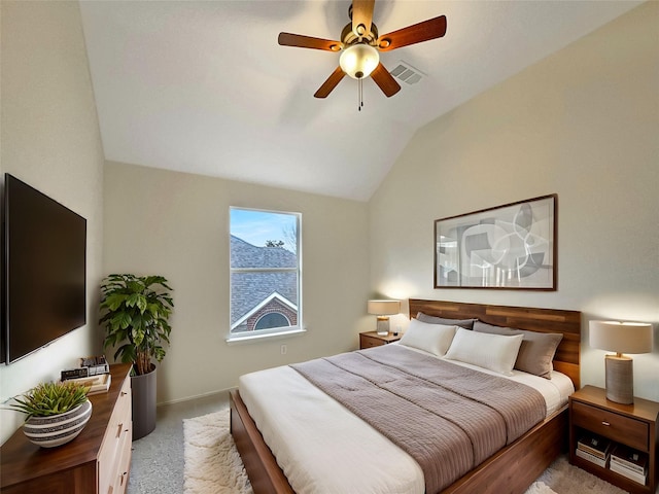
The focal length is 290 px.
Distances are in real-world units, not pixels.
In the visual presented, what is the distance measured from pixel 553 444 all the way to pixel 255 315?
10.5ft

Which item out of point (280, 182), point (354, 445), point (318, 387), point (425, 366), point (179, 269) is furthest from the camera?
point (280, 182)

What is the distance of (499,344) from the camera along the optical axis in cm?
256

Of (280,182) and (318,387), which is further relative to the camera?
(280,182)

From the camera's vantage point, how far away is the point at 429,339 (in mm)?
3098

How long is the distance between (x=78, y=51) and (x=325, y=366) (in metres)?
3.06

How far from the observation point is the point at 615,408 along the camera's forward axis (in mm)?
2016

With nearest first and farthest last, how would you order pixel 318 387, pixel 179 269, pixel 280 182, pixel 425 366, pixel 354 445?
pixel 354 445, pixel 318 387, pixel 425 366, pixel 179 269, pixel 280 182

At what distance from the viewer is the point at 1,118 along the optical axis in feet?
3.79

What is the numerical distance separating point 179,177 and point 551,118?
3848 millimetres

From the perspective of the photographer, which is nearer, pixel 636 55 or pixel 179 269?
pixel 636 55

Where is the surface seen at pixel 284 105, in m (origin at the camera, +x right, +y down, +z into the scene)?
(-0.46, -1.46, 3.03)

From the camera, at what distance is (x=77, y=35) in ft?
6.64

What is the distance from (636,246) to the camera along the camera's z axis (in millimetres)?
2219

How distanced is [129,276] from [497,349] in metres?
3.42

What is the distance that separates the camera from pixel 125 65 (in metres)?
2.38

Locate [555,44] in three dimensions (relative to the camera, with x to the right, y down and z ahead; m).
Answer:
(1.98, -1.77, 2.57)

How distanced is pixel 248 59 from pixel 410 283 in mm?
3175

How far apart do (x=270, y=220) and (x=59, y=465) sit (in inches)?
126

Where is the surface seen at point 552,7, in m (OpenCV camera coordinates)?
(1.70, -1.83, 2.23)

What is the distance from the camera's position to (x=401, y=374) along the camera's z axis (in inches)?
97.3

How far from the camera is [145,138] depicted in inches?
117

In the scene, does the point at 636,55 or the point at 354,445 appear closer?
the point at 354,445
